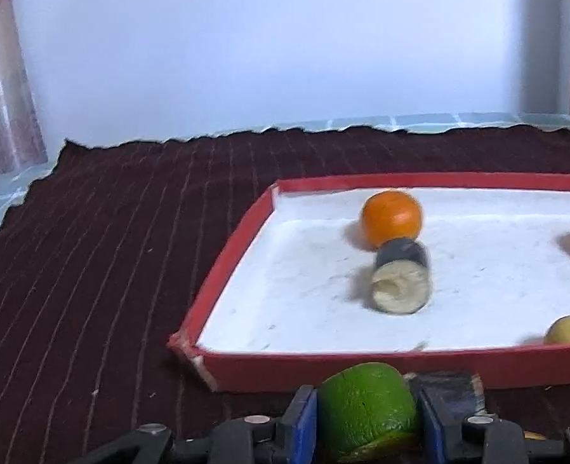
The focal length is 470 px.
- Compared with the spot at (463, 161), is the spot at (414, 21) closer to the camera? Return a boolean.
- false
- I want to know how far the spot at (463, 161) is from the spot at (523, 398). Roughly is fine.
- 13 inches
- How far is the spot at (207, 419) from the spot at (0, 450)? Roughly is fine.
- 5 inches
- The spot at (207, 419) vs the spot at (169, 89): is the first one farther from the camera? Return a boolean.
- false
